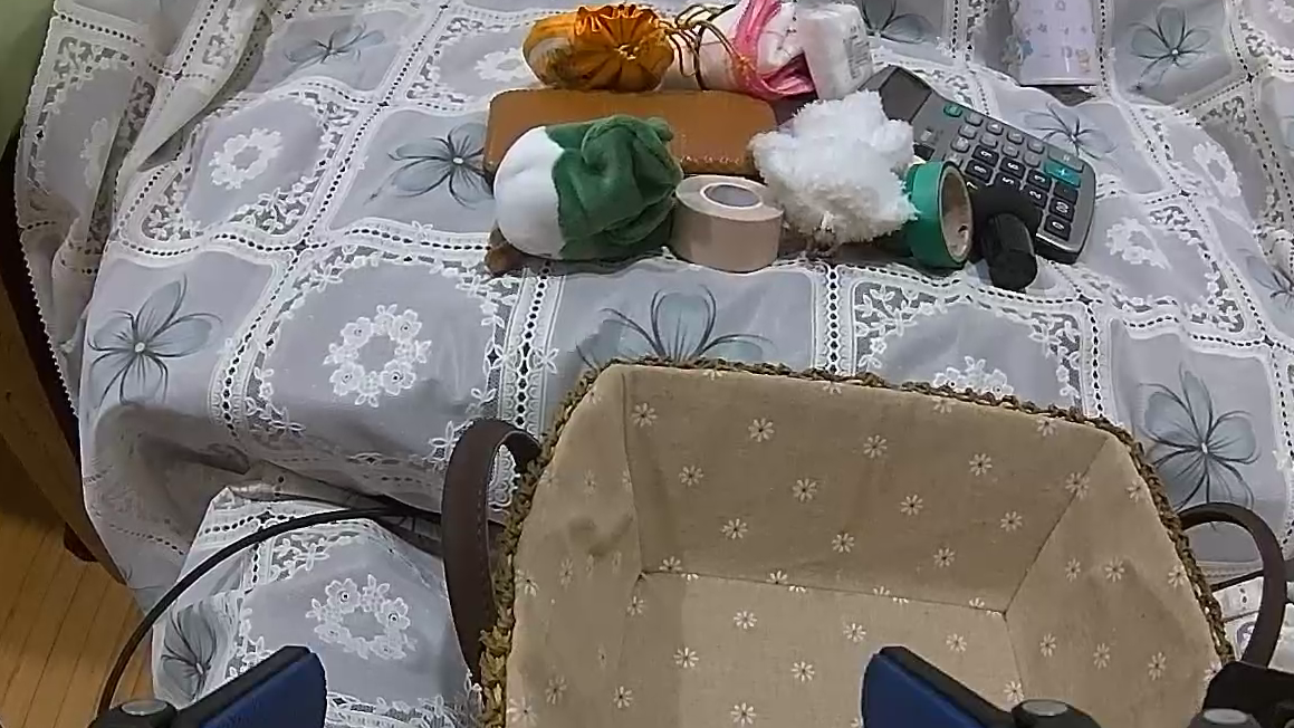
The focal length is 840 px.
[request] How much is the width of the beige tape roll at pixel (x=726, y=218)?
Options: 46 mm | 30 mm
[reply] 46 mm
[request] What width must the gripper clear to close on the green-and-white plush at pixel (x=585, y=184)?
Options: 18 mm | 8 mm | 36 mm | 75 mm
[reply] 75 mm
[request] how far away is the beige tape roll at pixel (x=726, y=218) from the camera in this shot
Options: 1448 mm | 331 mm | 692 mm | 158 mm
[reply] 331 mm
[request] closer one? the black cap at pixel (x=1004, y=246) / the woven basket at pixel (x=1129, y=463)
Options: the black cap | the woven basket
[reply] the woven basket
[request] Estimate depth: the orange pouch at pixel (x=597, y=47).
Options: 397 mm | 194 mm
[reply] 397 mm
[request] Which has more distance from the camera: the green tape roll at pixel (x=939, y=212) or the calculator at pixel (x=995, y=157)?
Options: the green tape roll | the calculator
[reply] the calculator
